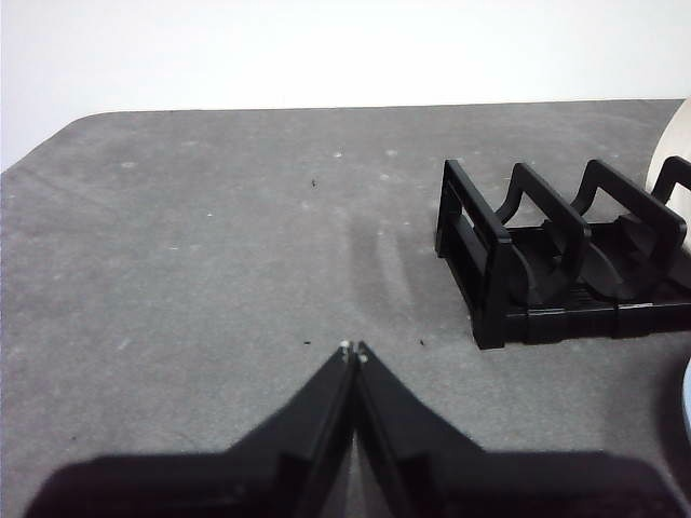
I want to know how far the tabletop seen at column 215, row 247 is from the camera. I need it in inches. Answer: ~16.0 inches.
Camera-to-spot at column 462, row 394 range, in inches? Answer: ~10.8 inches.
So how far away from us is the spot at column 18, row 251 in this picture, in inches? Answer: ~15.9 inches.
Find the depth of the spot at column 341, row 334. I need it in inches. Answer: ~12.5 inches.
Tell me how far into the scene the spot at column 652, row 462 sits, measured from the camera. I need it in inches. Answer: ~9.4 inches.
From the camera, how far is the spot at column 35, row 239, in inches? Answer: ~16.5 inches.
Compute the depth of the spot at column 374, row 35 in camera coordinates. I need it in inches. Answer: ~27.7 inches.
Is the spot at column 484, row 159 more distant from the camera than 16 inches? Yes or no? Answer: Yes.
